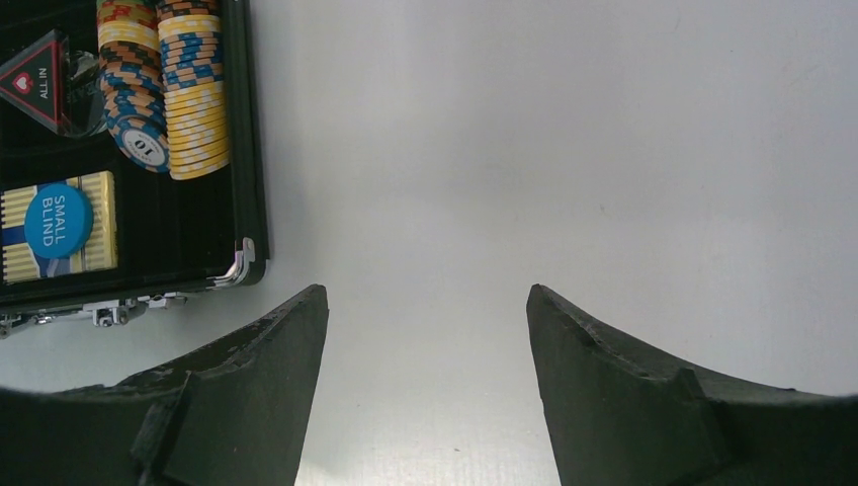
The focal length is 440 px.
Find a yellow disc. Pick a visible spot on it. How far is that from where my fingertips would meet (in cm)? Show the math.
Where the fingertips would meet: pixel (427, 292), depth ≈ 14.9 cm
Yellow disc: pixel (212, 88), depth ≈ 26.6 cm
Ahead = object depth - fingertip depth = 26.6 - 14.9 = 11.7 cm
Right of the fingertips ≈ -13.3 cm
Down from the fingertips ≈ -11.2 cm
Total distance = sqrt(ahead^2 + right^2 + down^2) = sqrt(11.7^2 + (-13.3)^2 + (-11.2)^2) = 21.0 cm
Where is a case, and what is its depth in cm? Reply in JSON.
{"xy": [191, 232], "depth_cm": 27.6}
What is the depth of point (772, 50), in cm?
24.0
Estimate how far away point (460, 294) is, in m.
0.27
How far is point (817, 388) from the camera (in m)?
0.23
